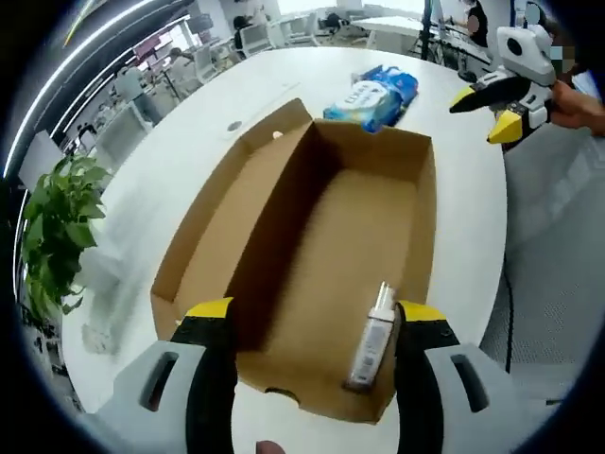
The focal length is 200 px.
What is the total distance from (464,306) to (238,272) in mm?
264

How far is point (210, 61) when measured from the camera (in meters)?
1.856

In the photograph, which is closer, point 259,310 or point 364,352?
point 364,352

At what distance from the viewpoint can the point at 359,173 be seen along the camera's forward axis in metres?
0.289

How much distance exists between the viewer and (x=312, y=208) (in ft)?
0.902

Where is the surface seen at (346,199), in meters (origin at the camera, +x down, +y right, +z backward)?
(-0.028, 0.049, -0.274)

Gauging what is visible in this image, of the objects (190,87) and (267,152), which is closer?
(267,152)

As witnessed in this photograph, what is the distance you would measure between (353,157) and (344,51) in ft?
2.355

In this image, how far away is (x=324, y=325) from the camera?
0.664 ft

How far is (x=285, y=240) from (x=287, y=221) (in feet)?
0.075

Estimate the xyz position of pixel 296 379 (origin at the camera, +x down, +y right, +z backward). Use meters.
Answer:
(0.152, -0.014, -0.146)

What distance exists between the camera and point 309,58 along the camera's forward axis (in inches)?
24.22

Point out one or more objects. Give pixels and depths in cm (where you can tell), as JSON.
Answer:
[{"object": "small white spray bottle", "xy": [371, 339], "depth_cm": 16.4}, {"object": "potted plant", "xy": [57, 227]}, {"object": "open brown cardboard shoe box", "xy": [312, 236], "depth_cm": 25.6}]

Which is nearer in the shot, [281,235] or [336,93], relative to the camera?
[281,235]

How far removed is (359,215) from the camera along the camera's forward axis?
25.9 cm

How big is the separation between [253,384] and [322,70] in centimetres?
73.9

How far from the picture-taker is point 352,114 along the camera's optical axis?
11.46 inches

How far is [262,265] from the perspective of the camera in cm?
19.9
